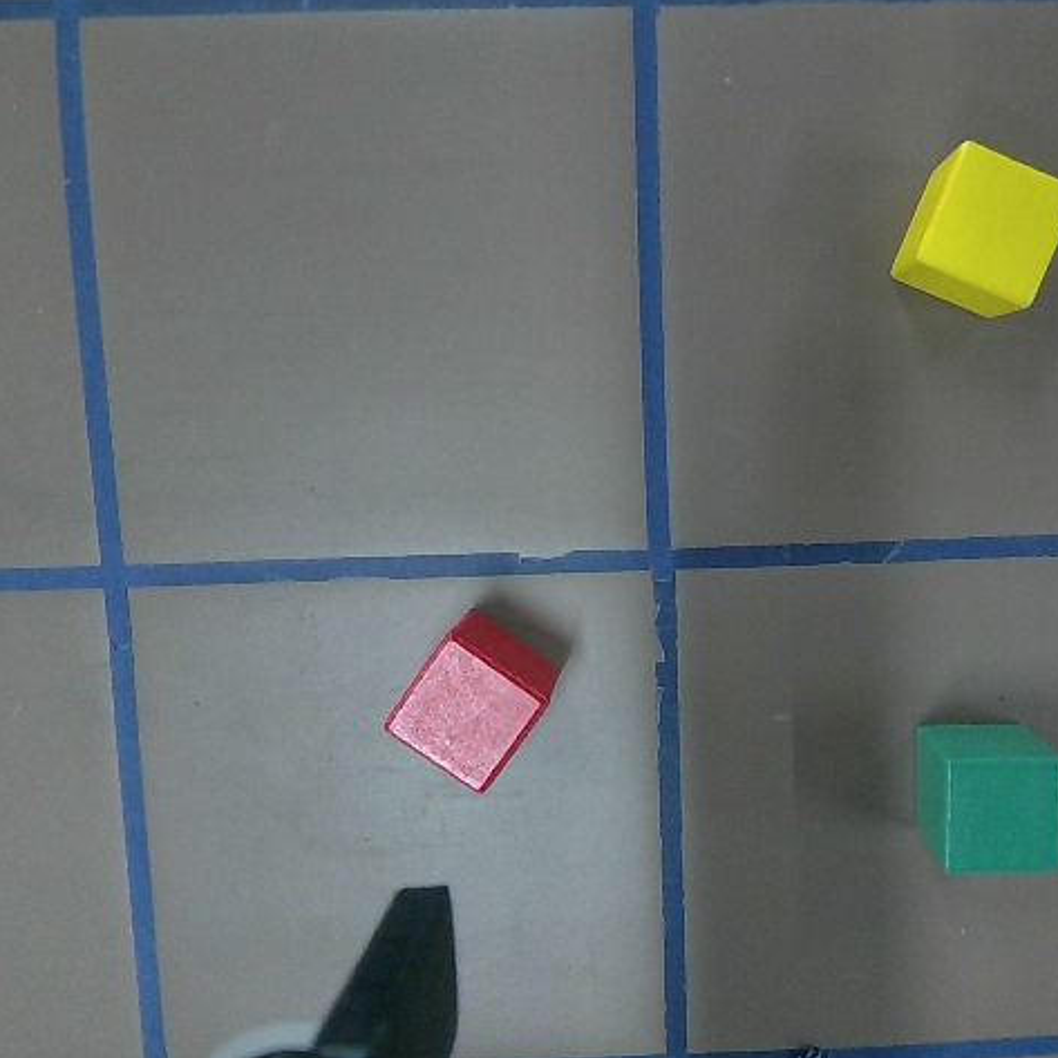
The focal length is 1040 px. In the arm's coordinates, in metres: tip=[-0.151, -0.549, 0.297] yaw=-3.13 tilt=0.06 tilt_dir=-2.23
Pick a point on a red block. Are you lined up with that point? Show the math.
Red block: at (484, 685)
Spot straight below the gripper: (689, 617)
Gap right in the image ≈ -0.083 m
Gap up in the image ≈ -0.018 m
Image right, in the arm's axes = (cos(yaw), sin(yaw)) = (cos(-3.13), sin(-3.13)) = (-1.000, -0.012)
Image up, in the arm's axes = (-sin(yaw), cos(yaw)) = (0.012, -1.000)
Move = gap right × image right + gap up × image up = -0.083 × (-1.000, -0.012) + (-0.018) × (0.012, -1.000) = (0.083, 0.019) m
New position = tip + move = (-0.151, -0.549) + (0.083, 0.019) = (-0.068, -0.530) m
Length of the move = √(0.083² + 0.019²) = 0.085 m
Lined up (within 0.02 m)? 0.085 ≥ 0.02, so no
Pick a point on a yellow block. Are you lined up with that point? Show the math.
Yellow block: at (992, 215)
Spot straight below the gripper: (689, 617)
Gap right in the image ≈ 0.118 m
Gap up in the image ≈ 0.160 m
Image right, in the arm's axes = (cos(yaw), sin(yaw)) = (cos(-3.13), sin(-3.13)) = (-1.000, -0.012)
Image up, in the arm's axes = (-sin(yaw), cos(yaw)) = (0.012, -1.000)
Move = gap right × image right + gap up × image up = 0.118 × (-1.000, -0.012) + 0.160 × (0.012, -1.000) = (-0.116, -0.161) m
New position = tip + move = (-0.151, -0.549) + (-0.116, -0.161) = (-0.267, -0.710) m
Length of the move = √((-0.116)² + (-0.161)²) = 0.198 m
Lined up (within 0.02 m)? 0.198 ≥ 0.02, so no
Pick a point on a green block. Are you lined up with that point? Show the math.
Green block: at (992, 779)
Spot straight below the gripper: (689, 617)
Gap right in the image ≈ 0.119 m
Gap up in the image ≈ -0.063 m
Image right, in the arm's axes = (cos(yaw), sin(yaw)) = (cos(-3.13), sin(-3.13)) = (-1.000, -0.012)
Image up, in the arm's axes = (-sin(yaw), cos(yaw)) = (0.012, -1.000)
Move = gap right × image right + gap up × image up = 0.119 × (-1.000, -0.012) + (-0.063) × (0.012, -1.000) = (-0.120, 0.062) m
New position = tip + move = (-0.151, -0.549) + (-0.120, 0.062) = (-0.271, -0.487) m
Length of the move = √((-0.120)² + 0.062²) = 0.135 m
Lined up (within 0.02 m)? 0.135 ≥ 0.02, so no
